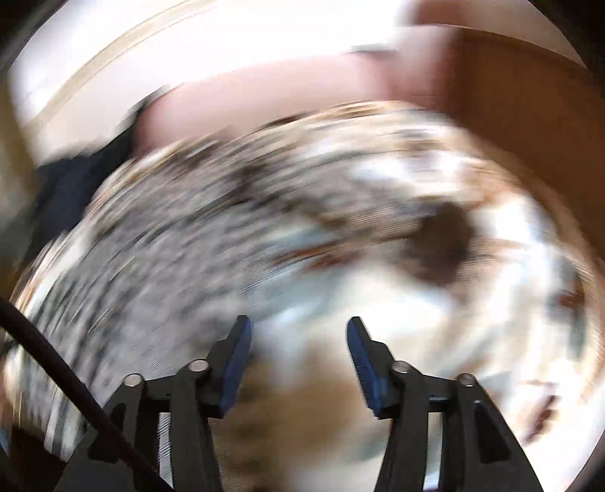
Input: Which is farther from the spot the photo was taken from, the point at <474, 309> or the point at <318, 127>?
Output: The point at <318, 127>.
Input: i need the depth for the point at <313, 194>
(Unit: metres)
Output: Approx. 0.312 metres.
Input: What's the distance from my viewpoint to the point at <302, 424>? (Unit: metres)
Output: Approx. 0.155 metres.
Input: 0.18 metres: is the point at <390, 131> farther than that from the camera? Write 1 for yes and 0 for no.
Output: 1
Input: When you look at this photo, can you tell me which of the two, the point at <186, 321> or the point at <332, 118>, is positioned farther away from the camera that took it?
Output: The point at <332, 118>.
